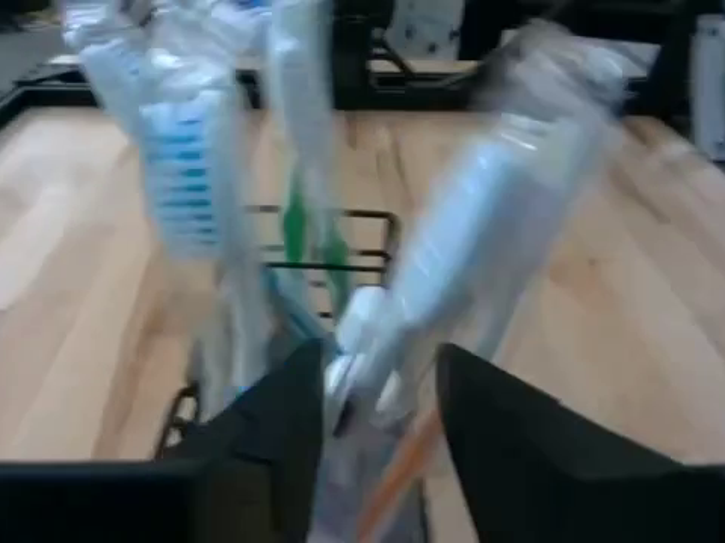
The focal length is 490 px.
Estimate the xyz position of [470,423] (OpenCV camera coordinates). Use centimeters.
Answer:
(1.8, 2.6, 8.5)

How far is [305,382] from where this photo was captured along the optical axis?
0.271ft

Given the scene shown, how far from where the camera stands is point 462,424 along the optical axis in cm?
8.8

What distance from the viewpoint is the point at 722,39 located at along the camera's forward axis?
0.516m

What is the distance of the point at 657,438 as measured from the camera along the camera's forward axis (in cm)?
25.5

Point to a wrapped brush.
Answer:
(491, 257)

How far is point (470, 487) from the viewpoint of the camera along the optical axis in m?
0.086

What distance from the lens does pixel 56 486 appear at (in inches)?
1.32

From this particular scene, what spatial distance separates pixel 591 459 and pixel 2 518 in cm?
6.0

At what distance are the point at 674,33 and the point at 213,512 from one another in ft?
2.165

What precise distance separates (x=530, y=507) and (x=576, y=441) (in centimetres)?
1.1

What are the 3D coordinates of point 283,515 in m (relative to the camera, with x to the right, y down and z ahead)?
(-0.011, 0.032, 0.064)

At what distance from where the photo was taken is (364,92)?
0.535 m

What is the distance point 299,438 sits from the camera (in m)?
0.074
